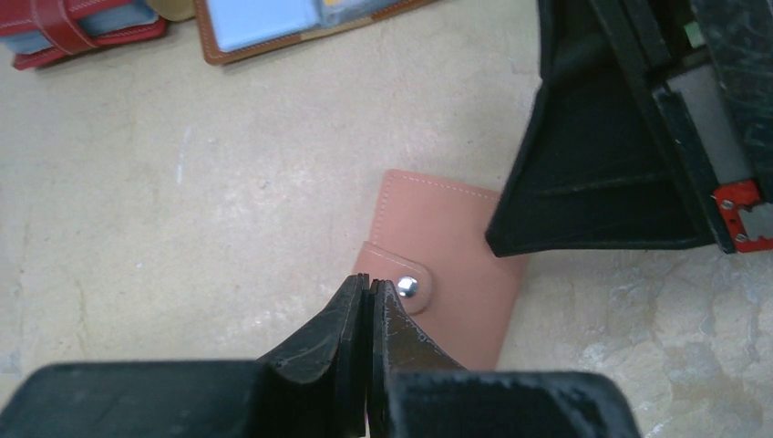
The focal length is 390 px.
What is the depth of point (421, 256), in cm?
18.0
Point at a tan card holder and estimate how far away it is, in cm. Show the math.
Pixel: (425, 245)
Opposite edges: (364, 244), (518, 291)
Size in the image = √((518 − 364)² + (291 − 244)²) = 161 px
Real size ≈ 7.5 cm
Depth = focal length × real size / size in the image = 390 × 7.5 / 161 = 18.2 cm
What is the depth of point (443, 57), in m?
0.222
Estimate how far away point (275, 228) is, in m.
0.221
